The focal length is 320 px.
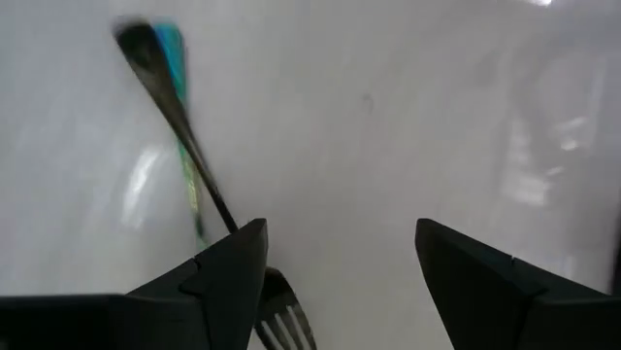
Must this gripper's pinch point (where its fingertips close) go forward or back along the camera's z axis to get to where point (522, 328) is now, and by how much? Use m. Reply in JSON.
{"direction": "back", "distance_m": 0.050}

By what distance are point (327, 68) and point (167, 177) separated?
4.86 inches

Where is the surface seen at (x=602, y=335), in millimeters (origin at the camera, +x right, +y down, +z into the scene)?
(42, 23, 45)

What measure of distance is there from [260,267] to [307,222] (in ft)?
0.391

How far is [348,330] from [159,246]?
0.140 meters

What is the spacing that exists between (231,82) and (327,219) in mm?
109

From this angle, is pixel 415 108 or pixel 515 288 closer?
pixel 515 288

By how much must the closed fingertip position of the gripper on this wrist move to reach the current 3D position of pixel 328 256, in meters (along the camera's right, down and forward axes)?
(0.001, 0.036, 0.110)

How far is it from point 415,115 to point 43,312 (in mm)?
221

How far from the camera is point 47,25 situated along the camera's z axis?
0.590 ft

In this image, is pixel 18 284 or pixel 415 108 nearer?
pixel 18 284

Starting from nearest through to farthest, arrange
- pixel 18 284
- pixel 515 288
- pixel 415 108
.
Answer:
pixel 515 288
pixel 18 284
pixel 415 108

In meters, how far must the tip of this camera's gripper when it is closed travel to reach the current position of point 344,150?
0.111

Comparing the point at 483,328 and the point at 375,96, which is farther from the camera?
the point at 375,96

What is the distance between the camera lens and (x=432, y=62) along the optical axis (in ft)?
0.729

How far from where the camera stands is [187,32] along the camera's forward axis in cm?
18.6

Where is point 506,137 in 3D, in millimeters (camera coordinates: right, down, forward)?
(147, -31, 238)

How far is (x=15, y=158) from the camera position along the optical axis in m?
0.172

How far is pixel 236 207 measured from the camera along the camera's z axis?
0.657 feet

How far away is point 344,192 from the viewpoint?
21.7cm

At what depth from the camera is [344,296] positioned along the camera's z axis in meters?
0.223

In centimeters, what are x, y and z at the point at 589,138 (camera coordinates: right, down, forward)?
(22.8, -3.2, 25.6)

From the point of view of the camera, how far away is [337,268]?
22.2cm

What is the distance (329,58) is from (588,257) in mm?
262

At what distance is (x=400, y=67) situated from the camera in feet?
0.711

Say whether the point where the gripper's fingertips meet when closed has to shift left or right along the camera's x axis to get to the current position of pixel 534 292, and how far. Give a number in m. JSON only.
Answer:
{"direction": "right", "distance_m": 0.032}

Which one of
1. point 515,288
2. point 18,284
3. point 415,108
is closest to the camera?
point 515,288
